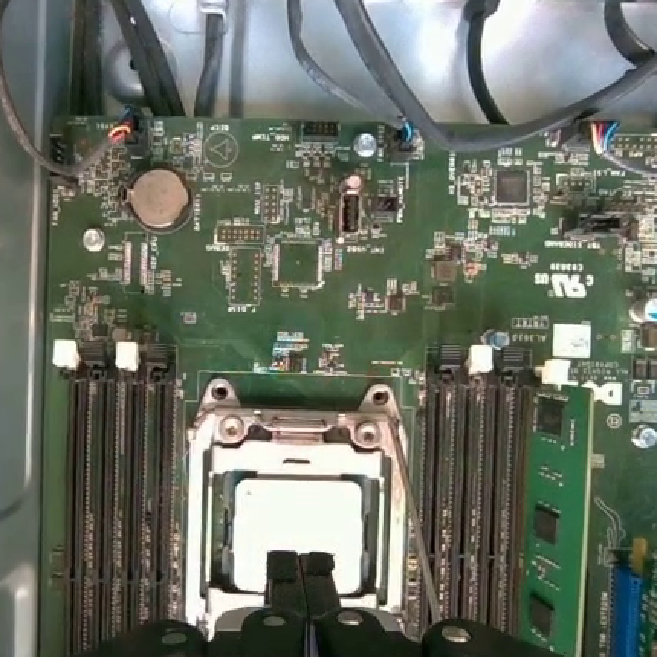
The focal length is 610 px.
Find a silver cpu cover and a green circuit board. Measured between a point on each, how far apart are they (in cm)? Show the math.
Silver cpu cover: pixel (281, 480), depth ≈ 20.5 cm
Green circuit board: pixel (537, 245), depth ≈ 21.1 cm
Offset in the image plane ≈ 12.0 cm
Depth offset = 21.1 − 20.5 = 0.6 cm
Straight-line distance = √(offset in the image plane² + depth offset²) = √(12.0² + 0.6²) = 12.0 cm
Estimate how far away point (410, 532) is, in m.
0.211
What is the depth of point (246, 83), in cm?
22.8
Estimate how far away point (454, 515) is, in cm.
20.9
